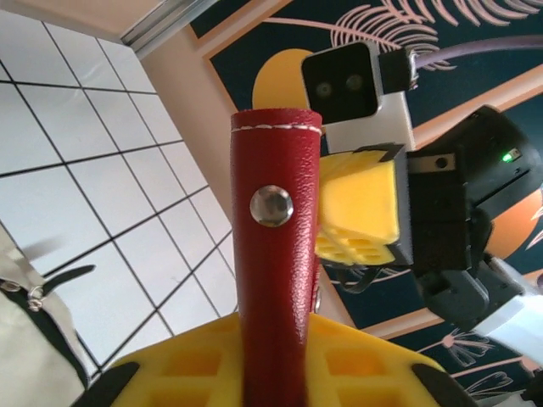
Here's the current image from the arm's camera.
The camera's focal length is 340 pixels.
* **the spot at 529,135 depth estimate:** 57.1 centimeters
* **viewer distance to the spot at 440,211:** 17.9 centimeters
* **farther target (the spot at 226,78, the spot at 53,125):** the spot at 226,78
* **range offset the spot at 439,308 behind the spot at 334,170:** 12.3 centimeters
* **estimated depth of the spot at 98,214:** 39.0 centimeters
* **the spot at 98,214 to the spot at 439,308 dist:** 36.4 centimeters
